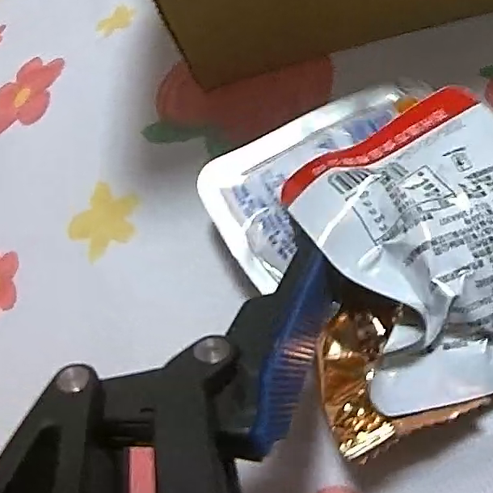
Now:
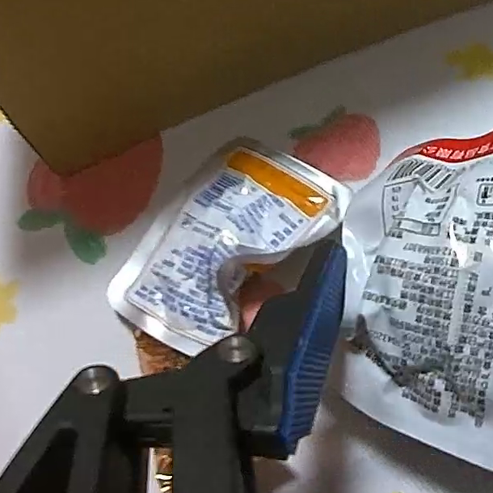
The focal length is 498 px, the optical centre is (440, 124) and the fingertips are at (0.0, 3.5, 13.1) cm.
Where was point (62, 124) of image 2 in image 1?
[229, 25]
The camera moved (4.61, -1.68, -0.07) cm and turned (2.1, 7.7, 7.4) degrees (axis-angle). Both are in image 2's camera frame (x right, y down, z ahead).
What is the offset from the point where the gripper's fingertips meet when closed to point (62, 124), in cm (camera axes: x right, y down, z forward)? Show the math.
Match in image 1: (229, 25)
Lens distortion: too large to triangulate
Depth ≈ 15.4 cm
Right of the camera ≈ -14.9 cm
Down from the camera ≈ 0.0 cm
Offset = (right, down, depth) − fingertips = (-14.9, 0.0, 15.4) − (0.0, 3.5, 13.1) = (-14.9, -3.5, 2.3) cm
Between the fingers? no
